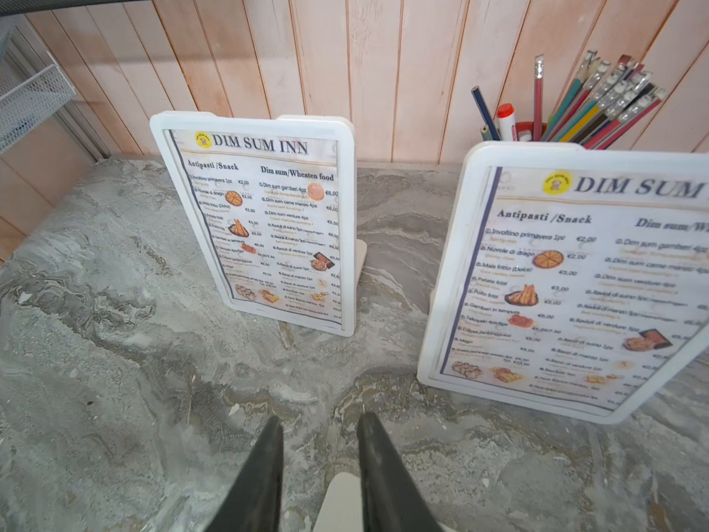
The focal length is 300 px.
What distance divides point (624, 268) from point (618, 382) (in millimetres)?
115

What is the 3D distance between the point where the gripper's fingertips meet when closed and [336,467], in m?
0.218

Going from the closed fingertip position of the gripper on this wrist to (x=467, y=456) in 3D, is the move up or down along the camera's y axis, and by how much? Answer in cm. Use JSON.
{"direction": "down", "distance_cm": 10.9}

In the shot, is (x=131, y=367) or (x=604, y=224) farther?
(x=131, y=367)

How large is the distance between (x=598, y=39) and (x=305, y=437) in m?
0.535

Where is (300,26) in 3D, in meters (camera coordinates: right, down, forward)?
(-0.075, -0.305, 0.396)

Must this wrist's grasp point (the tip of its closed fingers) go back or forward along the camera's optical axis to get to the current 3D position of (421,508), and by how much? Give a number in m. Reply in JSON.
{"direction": "back", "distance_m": 0.040}

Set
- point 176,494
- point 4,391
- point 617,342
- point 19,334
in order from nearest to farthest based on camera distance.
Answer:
point 617,342, point 176,494, point 4,391, point 19,334

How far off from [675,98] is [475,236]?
422 mm

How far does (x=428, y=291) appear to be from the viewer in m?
0.371

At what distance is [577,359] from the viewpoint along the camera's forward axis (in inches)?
10.21

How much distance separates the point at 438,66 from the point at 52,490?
64.0 cm

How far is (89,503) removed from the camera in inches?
10.32

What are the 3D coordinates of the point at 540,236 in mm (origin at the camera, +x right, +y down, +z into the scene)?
(114, -18, 196)

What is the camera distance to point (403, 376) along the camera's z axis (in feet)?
1.043

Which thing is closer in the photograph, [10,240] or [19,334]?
[19,334]

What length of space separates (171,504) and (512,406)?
331 millimetres

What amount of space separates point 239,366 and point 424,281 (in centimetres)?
24.0

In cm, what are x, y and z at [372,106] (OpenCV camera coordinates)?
(2.6, -23.2, 46.5)

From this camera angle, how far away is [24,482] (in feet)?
0.892

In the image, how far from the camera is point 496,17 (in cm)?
37.5

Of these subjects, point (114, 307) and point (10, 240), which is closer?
point (114, 307)

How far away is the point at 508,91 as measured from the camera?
433 millimetres

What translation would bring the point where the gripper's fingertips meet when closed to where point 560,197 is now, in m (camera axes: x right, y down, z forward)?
(0.124, -0.086, 0.084)

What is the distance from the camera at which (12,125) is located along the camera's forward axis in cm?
39.8

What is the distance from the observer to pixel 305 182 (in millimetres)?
217

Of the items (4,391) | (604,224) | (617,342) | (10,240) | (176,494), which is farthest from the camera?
(10,240)
